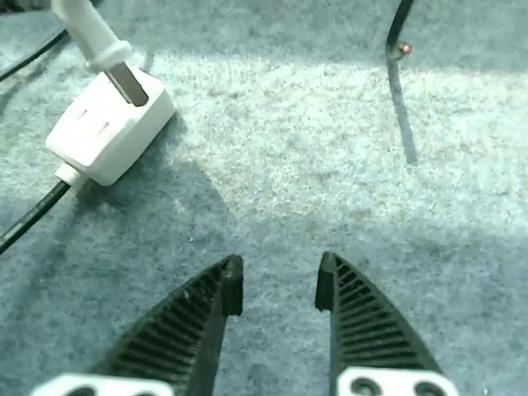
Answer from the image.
(1) Tell me the distance from the viewpoint to the socket. Roughly is fine. Reply in plain English.
Solution: About 149 millimetres.
(2) how long the metal prong is? Roughly is fine. Reply in plain English.
Solution: 17 millimetres.
(3) What's the length of the vector from the plug at (x=87, y=29) to the socket at (x=106, y=124)? Roughly is fine. Reply in plain English.
Solution: About 47 millimetres, straight-line.
